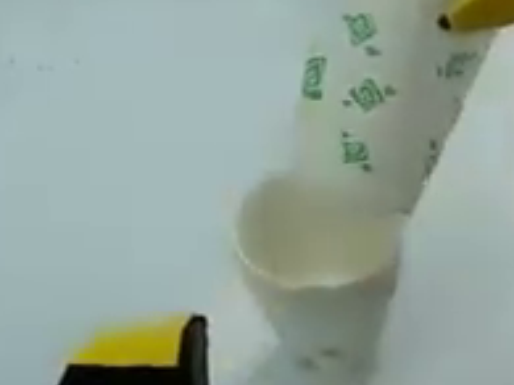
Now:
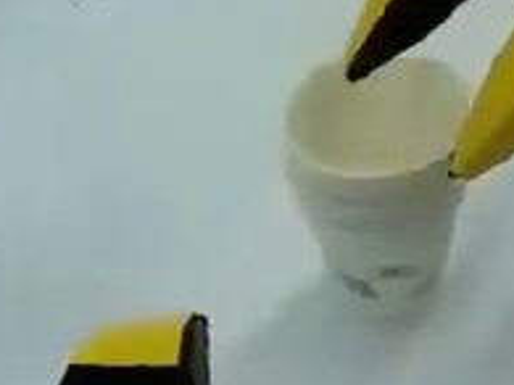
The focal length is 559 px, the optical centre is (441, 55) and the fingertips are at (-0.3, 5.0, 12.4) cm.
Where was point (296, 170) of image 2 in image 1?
[255, 270]
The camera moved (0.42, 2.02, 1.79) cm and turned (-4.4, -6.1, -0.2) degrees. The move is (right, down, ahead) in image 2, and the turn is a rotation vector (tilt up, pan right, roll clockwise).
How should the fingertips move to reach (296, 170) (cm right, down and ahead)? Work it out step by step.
In image 1: (255, 270)
Lens distortion: too large to triangulate
Depth ≈ 19.6 cm
Right of the camera ≈ -5.3 cm
Down from the camera ≈ 4.2 cm
From the fingertips = (right, down, depth) − fingertips = (-5.3, 4.2, 19.6) − (-0.3, 5.0, 12.4) = (-5.0, -0.8, 7.2) cm
Between the fingers? no
